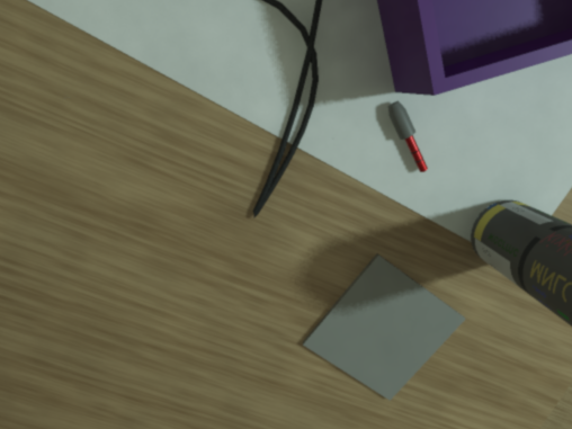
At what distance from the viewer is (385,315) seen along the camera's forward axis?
0.391 meters

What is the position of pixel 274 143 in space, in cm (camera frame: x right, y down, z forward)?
(-0.9, -5.2, 35.1)

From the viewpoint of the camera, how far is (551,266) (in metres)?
0.282

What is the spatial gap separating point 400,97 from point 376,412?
27.2 centimetres

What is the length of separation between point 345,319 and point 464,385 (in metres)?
0.133

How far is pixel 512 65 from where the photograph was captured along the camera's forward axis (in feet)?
0.905

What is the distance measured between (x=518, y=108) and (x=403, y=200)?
106 mm

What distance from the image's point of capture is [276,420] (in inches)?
16.37

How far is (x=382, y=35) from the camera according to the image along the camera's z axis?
33.6cm

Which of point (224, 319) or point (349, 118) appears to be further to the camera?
point (224, 319)

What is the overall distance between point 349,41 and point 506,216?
16.7 cm

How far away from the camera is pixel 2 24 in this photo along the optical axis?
1.033ft

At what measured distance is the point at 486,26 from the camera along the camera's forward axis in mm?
338

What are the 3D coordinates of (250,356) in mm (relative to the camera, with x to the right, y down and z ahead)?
(-30, 120, 396)

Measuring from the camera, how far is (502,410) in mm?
433
